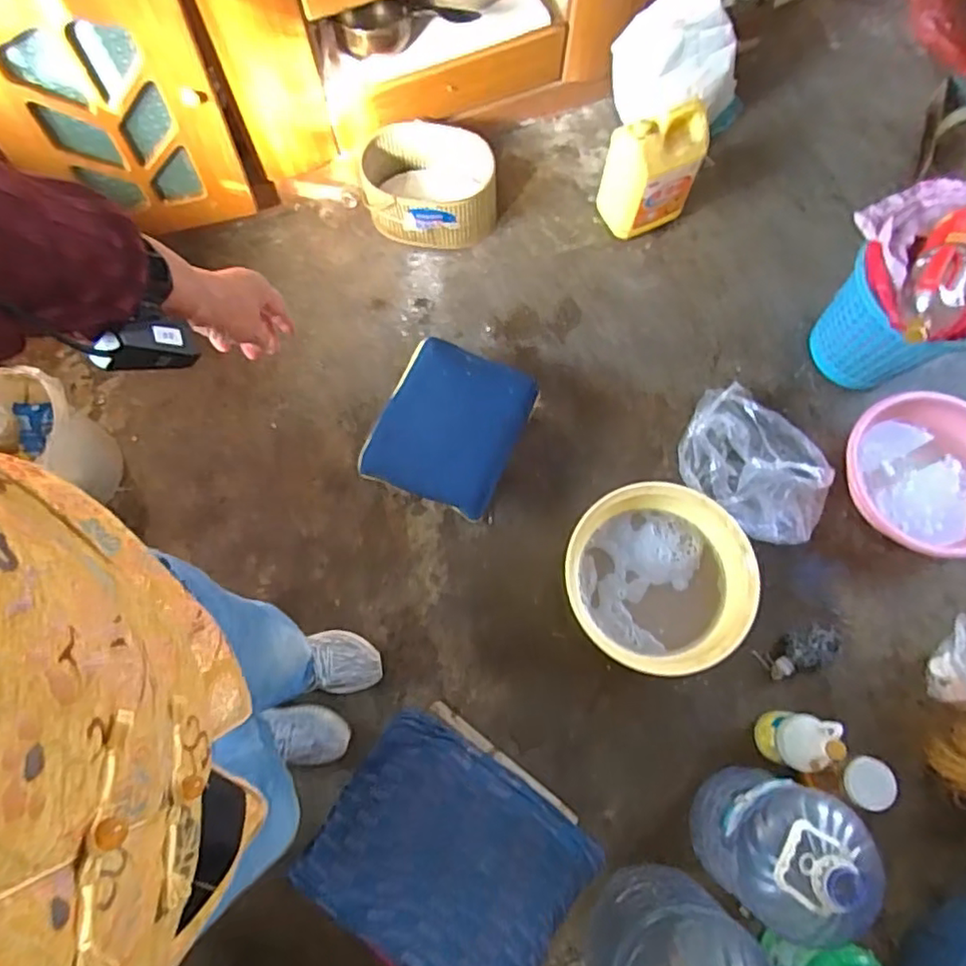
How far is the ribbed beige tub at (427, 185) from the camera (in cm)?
141.9
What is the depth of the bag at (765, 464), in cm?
124.4
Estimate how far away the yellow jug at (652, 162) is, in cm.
135.1
